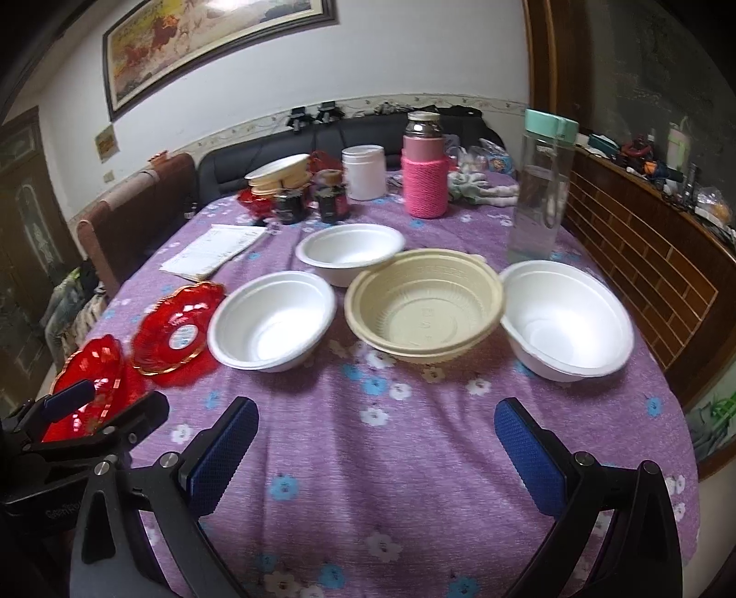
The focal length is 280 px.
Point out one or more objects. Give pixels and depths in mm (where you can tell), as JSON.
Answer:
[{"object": "white sticker", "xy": [183, 337], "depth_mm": 307}, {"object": "beige bowl", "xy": [423, 306], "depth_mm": 305}, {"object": "wooden sideboard", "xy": [644, 258]}, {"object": "clear bottle", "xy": [538, 207]}, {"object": "pink-sleeved flask", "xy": [423, 182], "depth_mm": 416}, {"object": "white jar", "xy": [364, 173], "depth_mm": 508}]

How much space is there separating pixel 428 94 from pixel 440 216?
55.76 inches

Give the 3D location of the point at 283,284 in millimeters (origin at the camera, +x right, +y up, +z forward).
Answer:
(-102, 35, 302)

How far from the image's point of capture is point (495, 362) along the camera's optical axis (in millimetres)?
246

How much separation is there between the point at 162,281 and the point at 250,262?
205mm

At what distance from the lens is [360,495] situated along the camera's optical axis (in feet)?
0.560

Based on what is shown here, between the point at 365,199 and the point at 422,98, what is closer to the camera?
the point at 365,199

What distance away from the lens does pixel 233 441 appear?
3.30 inches

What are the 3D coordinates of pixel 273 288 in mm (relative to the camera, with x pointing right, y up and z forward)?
(-114, 32, 303)

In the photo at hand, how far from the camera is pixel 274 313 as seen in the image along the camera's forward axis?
0.307m

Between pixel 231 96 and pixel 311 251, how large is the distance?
1.782 meters

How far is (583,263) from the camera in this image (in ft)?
1.078

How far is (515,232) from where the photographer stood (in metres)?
0.331

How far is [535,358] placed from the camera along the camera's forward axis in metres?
0.197

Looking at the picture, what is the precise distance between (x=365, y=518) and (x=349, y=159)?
56.1 centimetres

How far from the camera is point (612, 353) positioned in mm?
191

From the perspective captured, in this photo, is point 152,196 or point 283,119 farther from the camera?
point 283,119

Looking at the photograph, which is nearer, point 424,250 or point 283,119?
point 424,250
